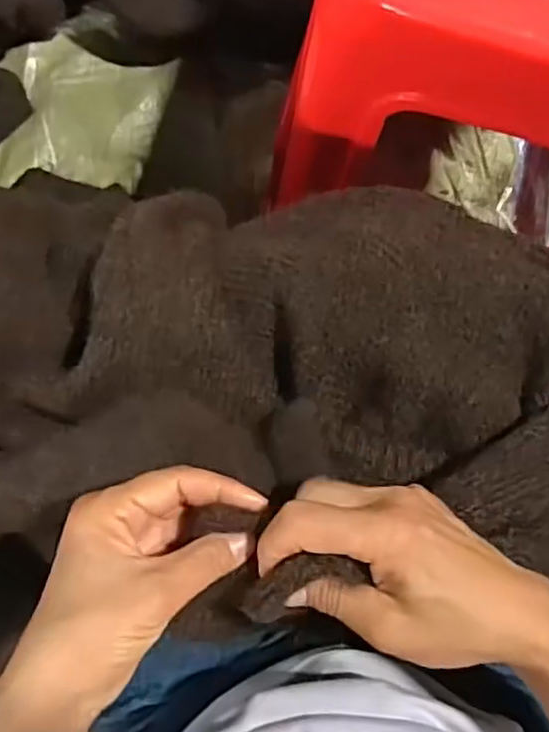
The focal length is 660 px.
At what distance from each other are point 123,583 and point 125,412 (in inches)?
4.66

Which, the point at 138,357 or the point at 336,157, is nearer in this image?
the point at 138,357

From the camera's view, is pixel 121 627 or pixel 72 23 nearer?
pixel 121 627

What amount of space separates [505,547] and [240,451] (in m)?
0.163

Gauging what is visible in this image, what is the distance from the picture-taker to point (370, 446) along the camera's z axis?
17.17 inches

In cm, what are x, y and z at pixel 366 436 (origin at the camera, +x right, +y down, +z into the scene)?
(6.3, 4.6, 44.1)

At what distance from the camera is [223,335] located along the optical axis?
43.6cm

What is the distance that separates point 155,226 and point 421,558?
0.997ft

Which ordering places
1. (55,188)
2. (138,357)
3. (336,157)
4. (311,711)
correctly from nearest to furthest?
(311,711) < (138,357) < (336,157) < (55,188)

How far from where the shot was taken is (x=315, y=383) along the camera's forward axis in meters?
0.442

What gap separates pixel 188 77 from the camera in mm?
905

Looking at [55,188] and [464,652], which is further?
[55,188]

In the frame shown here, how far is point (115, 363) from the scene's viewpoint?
1.488 feet

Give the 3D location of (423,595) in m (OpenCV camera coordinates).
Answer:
(0.067, 0.101, 0.296)

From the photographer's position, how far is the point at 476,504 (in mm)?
390

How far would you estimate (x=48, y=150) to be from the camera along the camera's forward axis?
0.908 metres

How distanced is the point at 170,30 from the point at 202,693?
76.3 centimetres

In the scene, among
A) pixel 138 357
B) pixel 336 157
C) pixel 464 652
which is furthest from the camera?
pixel 336 157

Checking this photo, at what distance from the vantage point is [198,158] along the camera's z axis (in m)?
0.903

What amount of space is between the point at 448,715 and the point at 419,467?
144mm

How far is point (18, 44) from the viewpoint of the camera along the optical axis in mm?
919

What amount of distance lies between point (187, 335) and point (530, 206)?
0.631 meters

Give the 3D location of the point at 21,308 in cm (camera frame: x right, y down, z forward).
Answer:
(-19.0, -4.5, 51.9)
